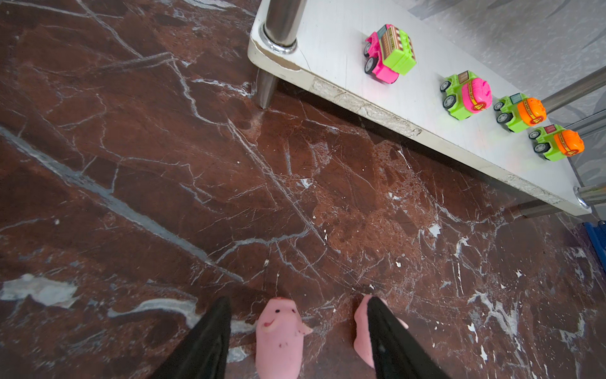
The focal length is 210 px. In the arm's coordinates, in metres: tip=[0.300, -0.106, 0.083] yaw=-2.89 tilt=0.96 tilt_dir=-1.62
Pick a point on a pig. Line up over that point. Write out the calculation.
Pig: pixel (282, 329)
Spot straight below the gripper: (263, 306)
Error right in the image ≈ 0.010 m
Error up in the image ≈ -0.012 m
Image right, in the arm's axes = (cos(yaw), sin(yaw)) = (cos(-2.89), sin(-2.89)) = (-0.969, -0.249)
Image up, in the arm's axes = (-sin(yaw), cos(yaw)) = (0.249, -0.969)
Move = error right · image right + error up · image up = 0.010 · (-0.969, -0.249) + (-0.012) · (0.249, -0.969) = (-0.013, 0.009) m
Target = tip + move = (0.300, -0.106) + (-0.013, 0.009) = (0.287, -0.097) m
Length of the move = √((-0.013)² + 0.009²) = 0.016 m
Lined up already (within 0.02 m)? 0.016 < 0.02, so yes
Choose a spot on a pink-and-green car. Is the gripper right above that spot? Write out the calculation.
Pink-and-green car: pixel (388, 50)
Spot straight below the gripper: (263, 306)
Error right in the image ≈ 0.069 m
Error up in the image ≈ 0.175 m
Image right, in the arm's axes = (cos(yaw), sin(yaw)) = (cos(-2.89), sin(-2.89)) = (-0.969, -0.249)
Image up, in the arm's axes = (-sin(yaw), cos(yaw)) = (0.249, -0.969)
Move = error right · image right + error up · image up = 0.069 · (-0.969, -0.249) + 0.175 · (0.249, -0.969) = (-0.023, -0.187) m
Target = tip + move = (0.300, -0.106) + (-0.023, -0.187) = (0.277, -0.293) m
Length of the move = √((-0.023)² + (-0.187)²) = 0.188 m
Lined up (within 0.02 m)? 0.188 ≥ 0.02, so no
